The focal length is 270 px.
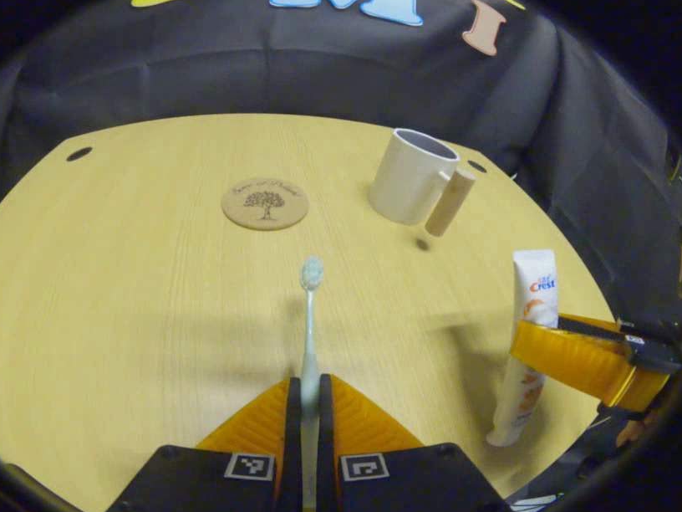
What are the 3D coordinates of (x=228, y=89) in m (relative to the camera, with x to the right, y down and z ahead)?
(-0.221, -0.407, 0.428)

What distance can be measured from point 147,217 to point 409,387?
290 millimetres

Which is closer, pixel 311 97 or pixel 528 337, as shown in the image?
pixel 528 337

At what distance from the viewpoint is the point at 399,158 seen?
0.259 meters

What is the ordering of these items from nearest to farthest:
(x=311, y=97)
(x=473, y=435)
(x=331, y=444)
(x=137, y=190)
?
(x=331, y=444) → (x=473, y=435) → (x=137, y=190) → (x=311, y=97)

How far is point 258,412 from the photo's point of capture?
0.095 m

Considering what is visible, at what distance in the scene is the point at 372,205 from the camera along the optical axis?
0.310 m

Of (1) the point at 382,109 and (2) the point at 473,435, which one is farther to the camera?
(1) the point at 382,109

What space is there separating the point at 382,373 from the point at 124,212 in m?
0.298

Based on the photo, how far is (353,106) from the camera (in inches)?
22.03

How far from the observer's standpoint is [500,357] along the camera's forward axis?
0.691 feet

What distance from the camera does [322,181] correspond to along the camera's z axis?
1.047 ft

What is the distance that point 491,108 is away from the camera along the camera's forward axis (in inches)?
22.91

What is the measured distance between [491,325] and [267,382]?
0.221 metres

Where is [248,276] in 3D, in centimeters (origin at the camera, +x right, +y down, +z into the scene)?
(-7.2, 1.8, 20.0)

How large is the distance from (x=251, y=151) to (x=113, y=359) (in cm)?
33.1

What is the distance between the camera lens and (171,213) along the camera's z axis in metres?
0.224

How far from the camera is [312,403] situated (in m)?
0.113

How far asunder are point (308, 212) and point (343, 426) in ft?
0.747

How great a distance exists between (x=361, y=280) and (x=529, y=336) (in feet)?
0.472

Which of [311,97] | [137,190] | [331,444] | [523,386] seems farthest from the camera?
[311,97]

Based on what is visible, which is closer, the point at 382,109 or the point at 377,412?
the point at 377,412

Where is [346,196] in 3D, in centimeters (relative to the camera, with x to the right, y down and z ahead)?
(0.7, -8.1, 31.1)
